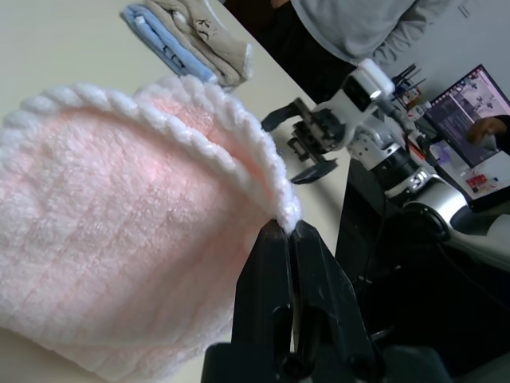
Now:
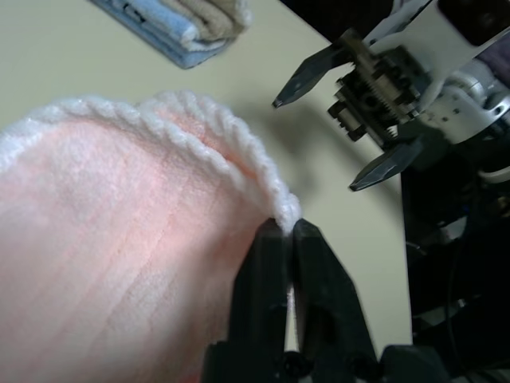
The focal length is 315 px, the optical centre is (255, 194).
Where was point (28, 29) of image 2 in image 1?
[117, 63]
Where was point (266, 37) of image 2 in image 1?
[260, 86]
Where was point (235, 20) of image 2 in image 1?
[242, 75]
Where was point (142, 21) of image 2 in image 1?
[182, 66]
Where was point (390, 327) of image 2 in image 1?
hidden
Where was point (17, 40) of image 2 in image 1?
[111, 69]
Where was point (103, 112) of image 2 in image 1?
moved
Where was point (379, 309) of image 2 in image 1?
hidden
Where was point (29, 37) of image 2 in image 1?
[118, 68]
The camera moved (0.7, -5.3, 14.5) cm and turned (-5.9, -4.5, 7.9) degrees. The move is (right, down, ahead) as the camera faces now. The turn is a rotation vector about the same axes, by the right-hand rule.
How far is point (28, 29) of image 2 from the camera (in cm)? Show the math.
In image 1: (117, 63)
Lens distortion: small
Without the rotation = (117, 63) rotated by (5.9, 4.5, -7.9) degrees = (121, 48)
Parallax in x = 121 - 28 = 93 px
Pixels from centre = 121 - 255 = -134 px
Depth = (focal length * move right - pixels from centre * move ahead) / parallax = (315 * 0.7 - (-134) * 14.5) / 93 = (220.5 - (-1943)) / 93 = 2163.5 / 93 = 23.3 cm
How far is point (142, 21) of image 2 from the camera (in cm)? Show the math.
In image 1: (182, 66)
Lens distortion: small
Without the rotation = (182, 66) rotated by (5.9, 4.5, -7.9) degrees = (185, 39)
Parallax in x = 185 - 142 = 43 px
Pixels from centre = 185 - 255 = -70 px
Depth = (focal length * move right - pixels from centre * move ahead) / parallax = (315 * 0.7 - (-70) * 14.5) / 43 = (220.5 - (-1015)) / 43 = 1235.5 / 43 = 28.7 cm
